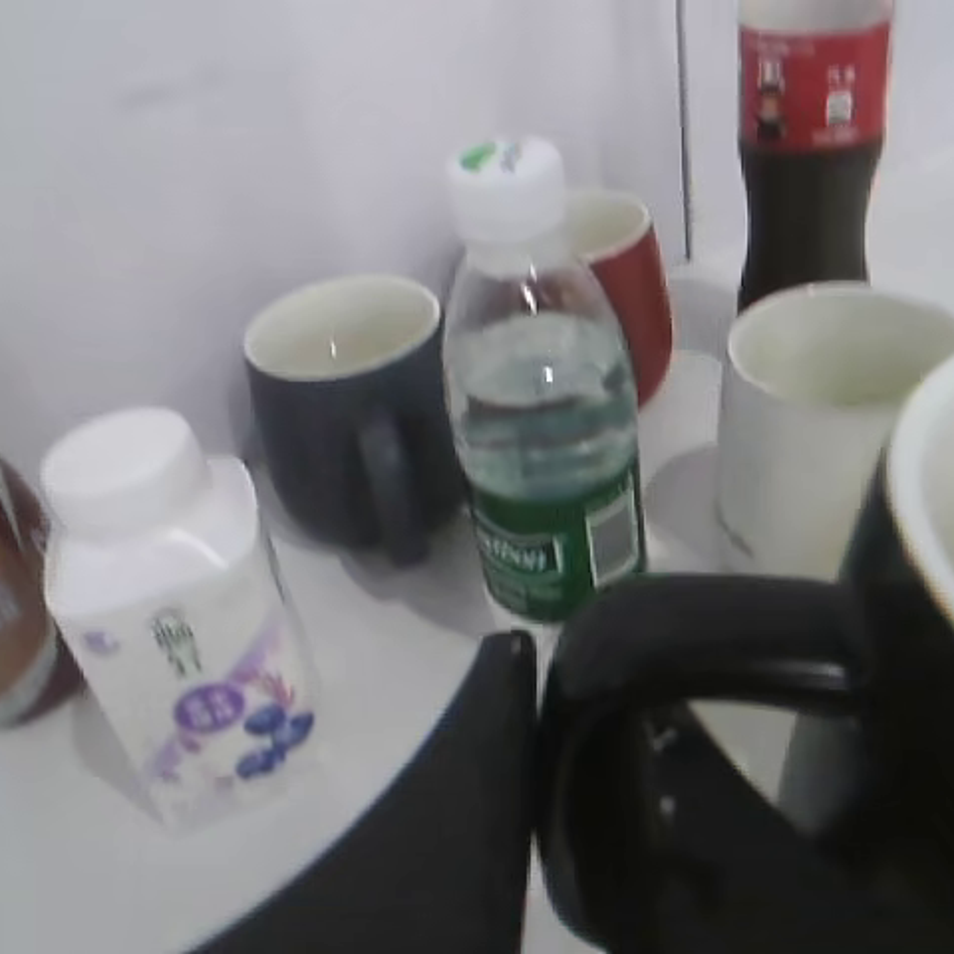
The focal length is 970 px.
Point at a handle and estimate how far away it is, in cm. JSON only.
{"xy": [700, 635], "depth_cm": 8.5}
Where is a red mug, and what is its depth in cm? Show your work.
Pixel: (625, 281)
Edge pixels: (596, 192), (667, 367)
Size in the image = √((667 - 596)² + (367 - 192)²) = 189 px
Actual size ≈ 8.9 cm
Distance = focal length × actual size / size in the image = 970 × 8.9 / 189 = 45.7 cm
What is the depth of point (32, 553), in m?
0.330
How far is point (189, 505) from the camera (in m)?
0.265
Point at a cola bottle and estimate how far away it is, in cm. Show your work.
Pixel: (813, 152)
Edge pixels: (740, 153), (879, 153)
Size in the image = 879 - 740 = 139 px
Actual size ≈ 5.8 cm
Distance = focal length × actual size / size in the image = 970 × 5.8 / 139 = 40.5 cm
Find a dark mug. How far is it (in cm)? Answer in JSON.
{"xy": [334, 388], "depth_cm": 35.4}
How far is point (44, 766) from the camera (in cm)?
33.0
